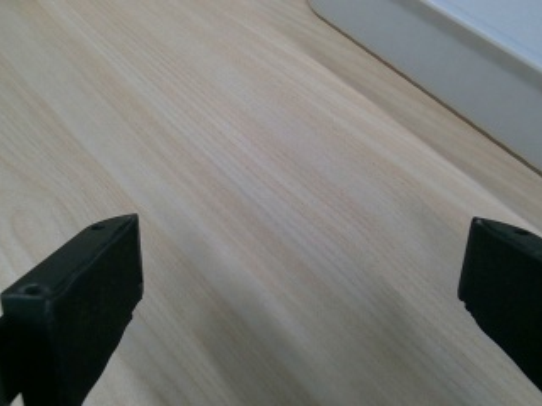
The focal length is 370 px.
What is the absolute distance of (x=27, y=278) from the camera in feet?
0.200

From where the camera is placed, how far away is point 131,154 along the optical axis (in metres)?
0.147

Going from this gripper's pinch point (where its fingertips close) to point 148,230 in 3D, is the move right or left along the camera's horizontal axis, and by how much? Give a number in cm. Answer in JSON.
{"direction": "left", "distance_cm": 5.2}

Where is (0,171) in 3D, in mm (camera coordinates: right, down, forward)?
(-109, -13, 146)

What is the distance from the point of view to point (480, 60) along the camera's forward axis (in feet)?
0.415

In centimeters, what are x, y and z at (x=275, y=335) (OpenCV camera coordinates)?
(0.1, 4.3, 11.9)

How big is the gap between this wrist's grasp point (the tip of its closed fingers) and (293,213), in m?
0.023

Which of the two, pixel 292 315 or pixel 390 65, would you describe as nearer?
pixel 292 315

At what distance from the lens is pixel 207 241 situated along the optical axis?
13.2cm

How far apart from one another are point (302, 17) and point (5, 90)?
141mm

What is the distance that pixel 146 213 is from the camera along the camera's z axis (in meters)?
0.137

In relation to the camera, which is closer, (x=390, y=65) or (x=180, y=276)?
(x=180, y=276)

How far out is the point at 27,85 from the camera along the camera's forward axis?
16.4cm

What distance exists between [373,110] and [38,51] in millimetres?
158

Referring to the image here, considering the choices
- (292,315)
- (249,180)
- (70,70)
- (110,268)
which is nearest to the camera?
(110,268)

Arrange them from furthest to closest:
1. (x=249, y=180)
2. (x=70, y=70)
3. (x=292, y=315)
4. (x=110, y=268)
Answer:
(x=70, y=70) > (x=249, y=180) > (x=292, y=315) > (x=110, y=268)

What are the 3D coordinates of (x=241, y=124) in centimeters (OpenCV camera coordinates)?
(-1.2, -3.2, 15.1)

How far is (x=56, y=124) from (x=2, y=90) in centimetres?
3.6

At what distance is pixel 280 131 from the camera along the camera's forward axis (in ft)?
0.491

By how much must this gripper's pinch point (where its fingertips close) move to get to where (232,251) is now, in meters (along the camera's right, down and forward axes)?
(-0.020, 0.011, 0.018)

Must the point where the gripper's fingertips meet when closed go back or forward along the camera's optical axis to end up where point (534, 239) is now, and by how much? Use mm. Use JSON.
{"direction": "back", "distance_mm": 36}

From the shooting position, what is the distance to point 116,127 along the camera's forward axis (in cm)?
15.3

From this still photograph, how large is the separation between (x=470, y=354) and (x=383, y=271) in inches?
1.39

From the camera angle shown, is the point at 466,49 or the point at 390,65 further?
the point at 390,65

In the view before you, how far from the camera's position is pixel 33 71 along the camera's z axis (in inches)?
6.57

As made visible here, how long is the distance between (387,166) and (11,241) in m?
0.144
